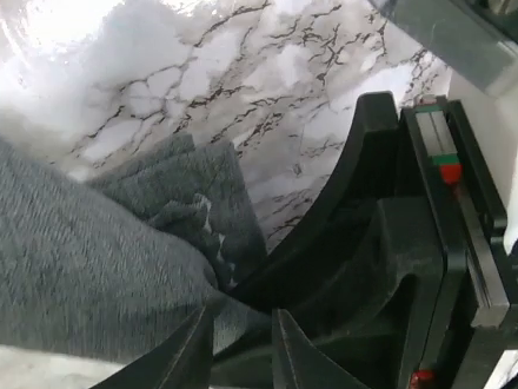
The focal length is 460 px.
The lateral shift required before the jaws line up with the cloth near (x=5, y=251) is 6.9 cm to the left.
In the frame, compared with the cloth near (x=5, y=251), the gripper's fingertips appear lower.
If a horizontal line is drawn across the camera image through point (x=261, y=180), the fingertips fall below it.
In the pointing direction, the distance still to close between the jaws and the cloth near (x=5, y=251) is 0.7 cm.
